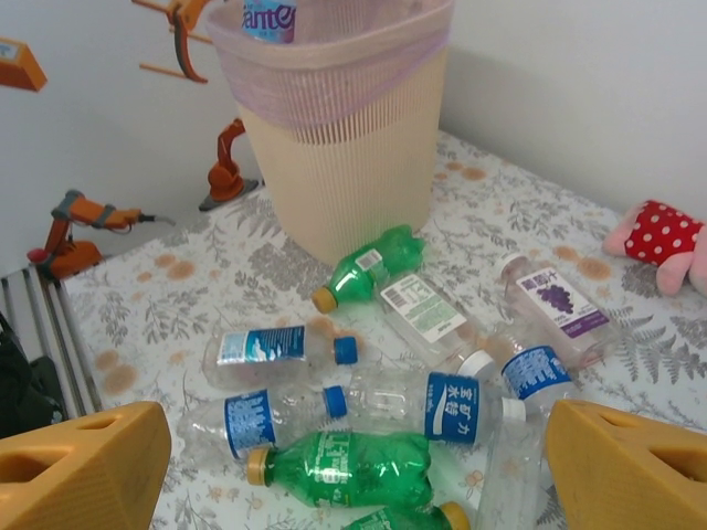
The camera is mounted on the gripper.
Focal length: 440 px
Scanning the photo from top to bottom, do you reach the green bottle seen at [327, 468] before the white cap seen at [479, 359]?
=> no
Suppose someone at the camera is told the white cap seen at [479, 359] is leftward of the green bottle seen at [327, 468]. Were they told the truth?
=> no
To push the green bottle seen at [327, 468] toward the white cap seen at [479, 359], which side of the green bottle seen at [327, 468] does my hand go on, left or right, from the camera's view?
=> left
